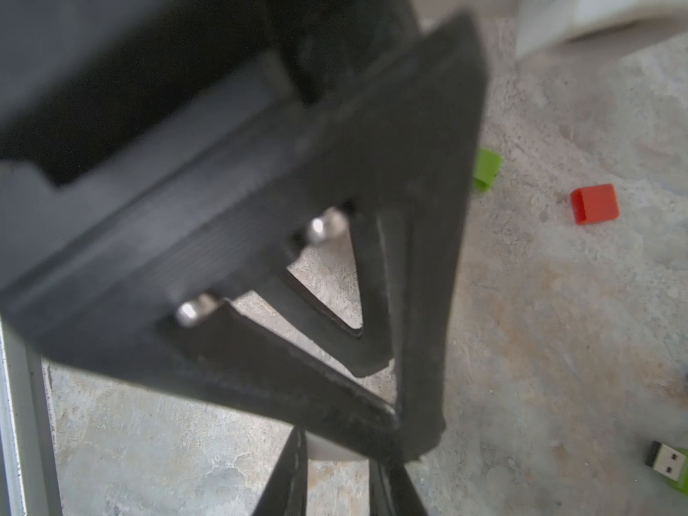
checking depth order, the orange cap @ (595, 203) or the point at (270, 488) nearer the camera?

The point at (270, 488), I think.

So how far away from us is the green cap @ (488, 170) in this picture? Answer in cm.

Looks like 15.6 cm.

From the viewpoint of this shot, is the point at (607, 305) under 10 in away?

Yes.

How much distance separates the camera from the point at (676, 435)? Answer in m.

I'd say 0.140 m.

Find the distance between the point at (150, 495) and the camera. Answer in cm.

About 14.6 cm from the camera.

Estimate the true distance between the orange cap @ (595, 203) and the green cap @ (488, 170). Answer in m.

Just about 0.055 m.

